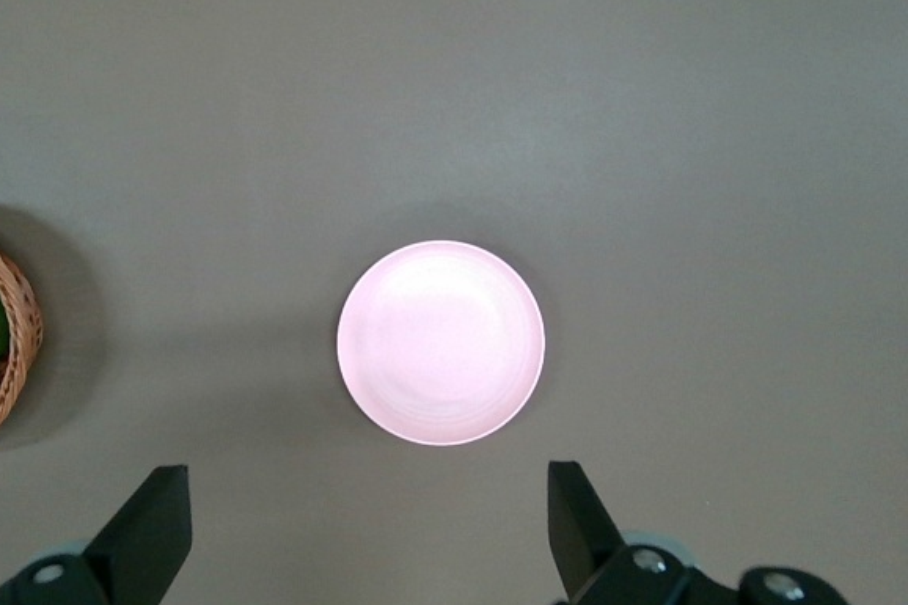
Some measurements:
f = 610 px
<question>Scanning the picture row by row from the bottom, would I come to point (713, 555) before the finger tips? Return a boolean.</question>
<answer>True.</answer>
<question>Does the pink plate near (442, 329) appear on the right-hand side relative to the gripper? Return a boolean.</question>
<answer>True</answer>
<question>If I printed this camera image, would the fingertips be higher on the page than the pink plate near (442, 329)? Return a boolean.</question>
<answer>False.</answer>
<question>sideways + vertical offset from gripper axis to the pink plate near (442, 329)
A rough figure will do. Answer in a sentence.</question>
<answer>The gripper should go 5 centimeters to the right and 6 centimeters down.</answer>
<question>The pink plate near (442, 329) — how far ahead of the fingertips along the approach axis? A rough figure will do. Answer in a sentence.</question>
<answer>Along the tool axis, the pink plate near (442, 329) sits beyond the tool tip by 42 centimeters.</answer>
